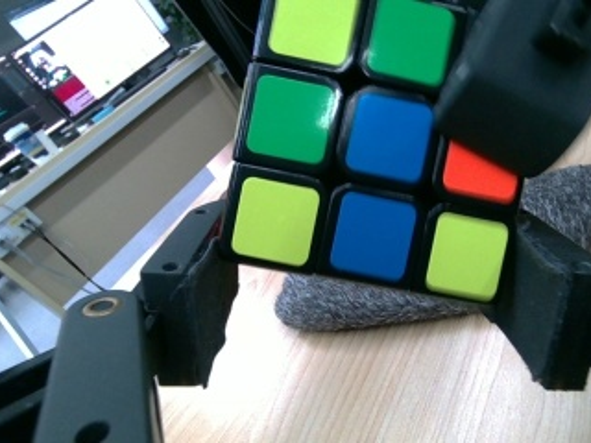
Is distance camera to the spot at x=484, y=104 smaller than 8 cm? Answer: yes
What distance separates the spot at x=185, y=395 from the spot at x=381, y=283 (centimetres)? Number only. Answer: 25.5
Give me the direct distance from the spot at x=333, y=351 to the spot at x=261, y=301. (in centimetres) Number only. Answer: 9.4
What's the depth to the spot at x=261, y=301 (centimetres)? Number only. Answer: 32.7
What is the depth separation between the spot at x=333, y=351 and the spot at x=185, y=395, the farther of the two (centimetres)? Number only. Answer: 4.2
